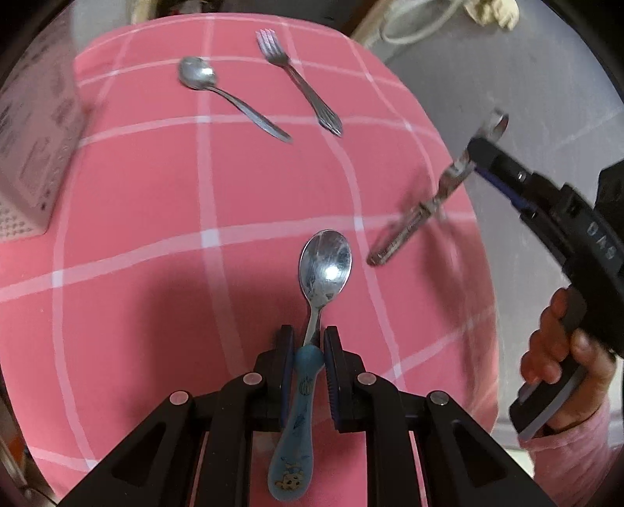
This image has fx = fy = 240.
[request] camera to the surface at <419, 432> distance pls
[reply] The z-distance from the camera to the surface at <419, 432> is 0.060 m.
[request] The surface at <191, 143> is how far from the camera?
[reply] The estimated depth of the surface at <191, 143> from the camera is 0.135 m.
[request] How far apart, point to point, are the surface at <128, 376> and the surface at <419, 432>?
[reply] Measured in 3D, the distance from the surface at <128, 376> to the surface at <419, 432> is 0.127 m.
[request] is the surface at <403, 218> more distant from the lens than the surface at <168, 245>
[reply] yes
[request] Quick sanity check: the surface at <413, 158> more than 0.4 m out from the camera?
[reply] no
